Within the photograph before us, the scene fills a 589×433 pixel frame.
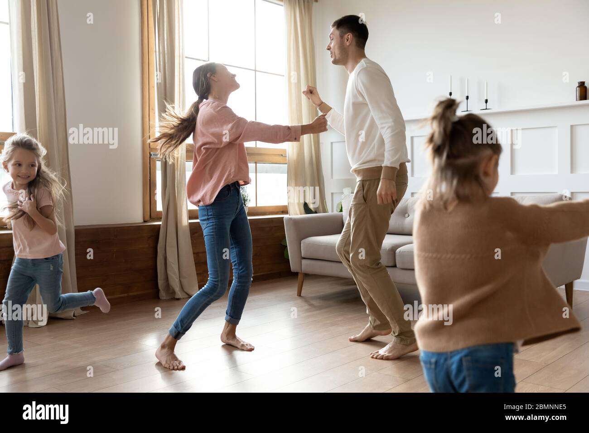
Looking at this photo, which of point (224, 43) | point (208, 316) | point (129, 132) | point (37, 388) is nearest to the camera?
point (37, 388)

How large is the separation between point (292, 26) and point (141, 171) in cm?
222

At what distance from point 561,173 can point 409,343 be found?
242cm

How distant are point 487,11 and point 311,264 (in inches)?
105

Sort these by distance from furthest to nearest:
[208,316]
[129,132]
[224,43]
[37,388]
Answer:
[224,43]
[129,132]
[208,316]
[37,388]

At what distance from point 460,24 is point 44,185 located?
3820 millimetres

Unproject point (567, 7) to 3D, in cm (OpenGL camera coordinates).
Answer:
(212, 162, -419)

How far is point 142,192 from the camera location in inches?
168

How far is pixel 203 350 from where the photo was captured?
8.73ft

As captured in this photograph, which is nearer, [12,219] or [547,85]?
[12,219]

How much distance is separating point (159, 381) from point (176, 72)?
2.76 meters

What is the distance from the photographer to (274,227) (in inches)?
194

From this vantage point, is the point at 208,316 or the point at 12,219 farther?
the point at 208,316

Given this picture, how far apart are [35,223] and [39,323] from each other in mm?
1101

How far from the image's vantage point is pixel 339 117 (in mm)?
2818

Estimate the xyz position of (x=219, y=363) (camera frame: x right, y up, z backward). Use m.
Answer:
(-0.34, -0.67, -2.45)

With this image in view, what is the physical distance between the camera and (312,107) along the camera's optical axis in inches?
216

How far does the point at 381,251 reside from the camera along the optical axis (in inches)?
139

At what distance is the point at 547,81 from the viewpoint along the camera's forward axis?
431 centimetres

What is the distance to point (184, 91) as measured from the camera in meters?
4.30

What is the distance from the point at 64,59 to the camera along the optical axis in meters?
3.76

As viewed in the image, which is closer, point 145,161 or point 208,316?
point 208,316

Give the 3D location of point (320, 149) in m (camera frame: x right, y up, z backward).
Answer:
(0.27, 0.70, -5.60)
